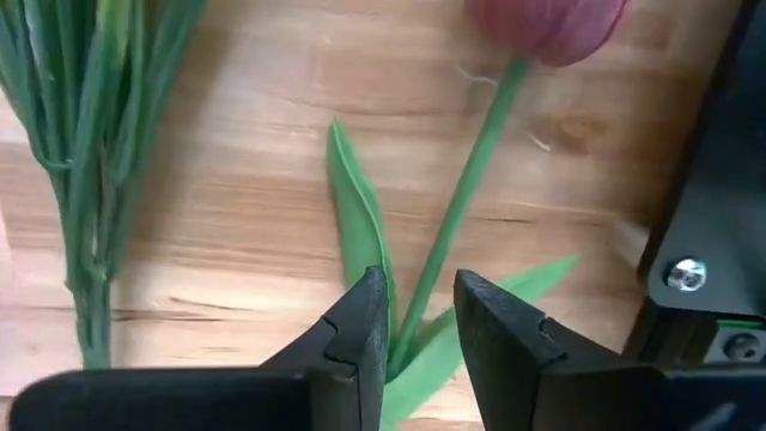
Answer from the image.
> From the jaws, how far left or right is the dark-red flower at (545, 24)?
Right 2.3 cm.
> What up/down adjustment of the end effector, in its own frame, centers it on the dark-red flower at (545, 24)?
Up 6.5 cm.
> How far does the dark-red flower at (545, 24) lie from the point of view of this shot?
8.2 cm.
